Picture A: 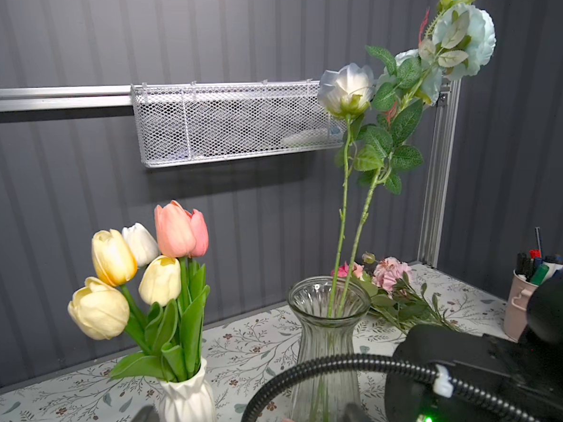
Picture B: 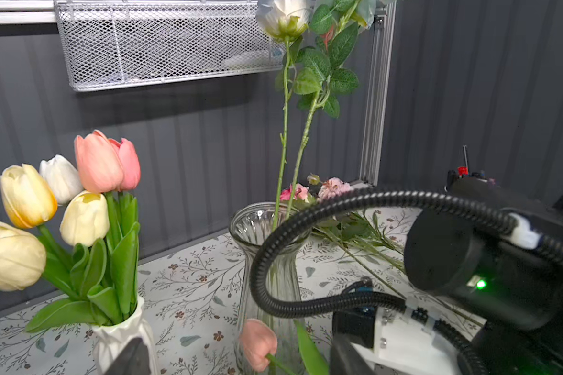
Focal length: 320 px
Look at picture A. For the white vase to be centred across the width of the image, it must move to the right.
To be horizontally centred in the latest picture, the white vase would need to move right.
